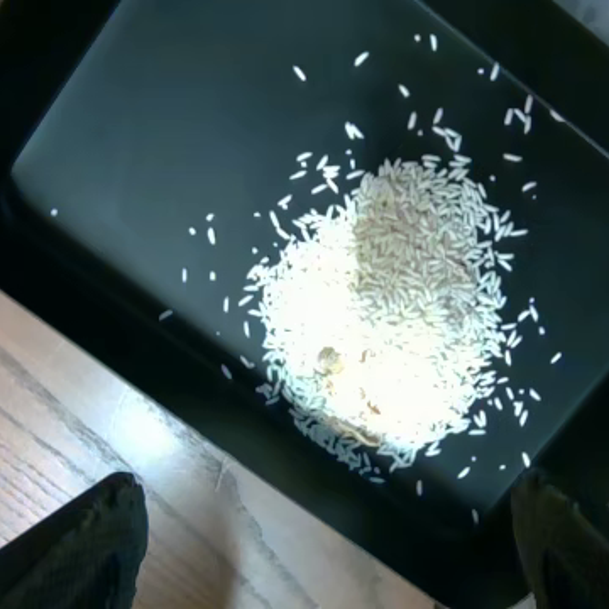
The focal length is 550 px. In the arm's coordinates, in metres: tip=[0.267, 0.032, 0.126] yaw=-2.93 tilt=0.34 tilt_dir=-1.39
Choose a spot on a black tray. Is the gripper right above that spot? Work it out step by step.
Black tray: pixel (100, 153)
Where the gripper would land: (319, 350)
Offset right in the image ≈ -0.089 m
Offset up in the image ≈ 0.079 m
Image right, in the arm's axes = (cos(yaw), sin(yaw)) = (cos(-2.93), sin(-2.93)) = (-0.978, -0.210)
Image up, in the arm's axes = (-sin(yaw), cos(yaw)) = (0.210, -0.978)
Move = offset right × image right + offset up × image up = -0.089 × (-0.978, -0.210) + 0.079 × (0.210, -0.978) = (0.104, -0.059) m
Goal = tip + move = (0.267, 0.032) + (0.104, -0.059) = (0.371, -0.027) m
Length of the move = √(0.104² + (-0.059)²) = 0.120 m
Lined up (within 0.02 m)? 0.120 ≥ 0.02, so no
